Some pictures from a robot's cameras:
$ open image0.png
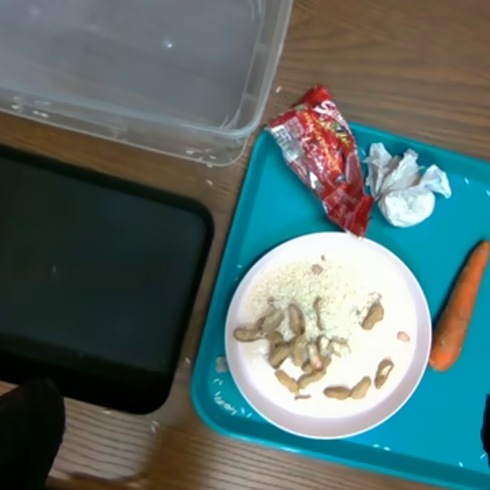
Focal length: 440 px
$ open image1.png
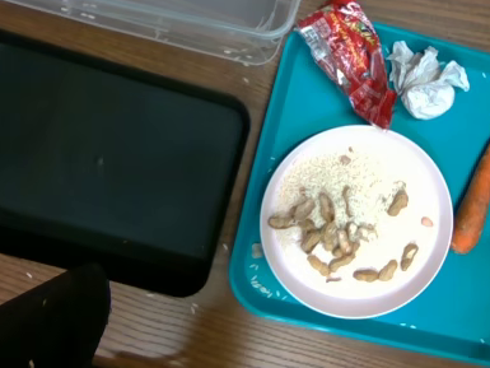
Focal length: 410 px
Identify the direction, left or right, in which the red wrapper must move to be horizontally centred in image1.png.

left

